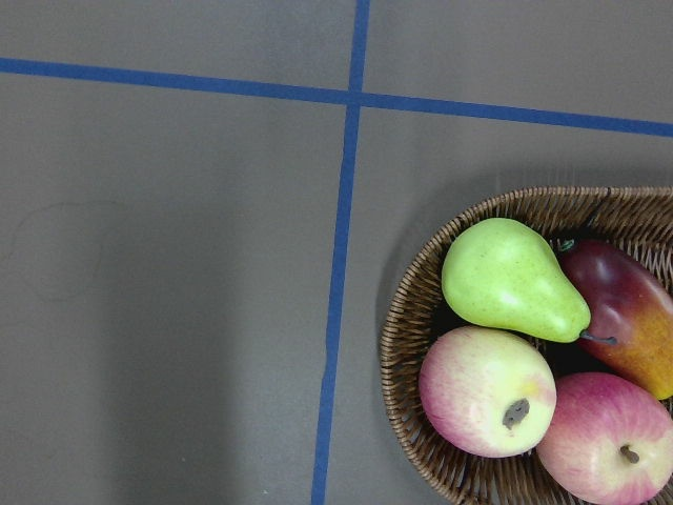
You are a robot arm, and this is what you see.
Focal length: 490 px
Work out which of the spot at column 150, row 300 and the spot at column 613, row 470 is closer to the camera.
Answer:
spot at column 613, row 470
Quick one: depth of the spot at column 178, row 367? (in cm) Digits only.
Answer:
35.0
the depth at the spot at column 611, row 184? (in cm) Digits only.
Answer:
37.0
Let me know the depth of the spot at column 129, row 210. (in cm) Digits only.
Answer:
34.4
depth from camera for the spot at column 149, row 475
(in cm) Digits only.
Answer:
35.1
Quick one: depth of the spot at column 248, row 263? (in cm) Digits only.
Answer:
35.2
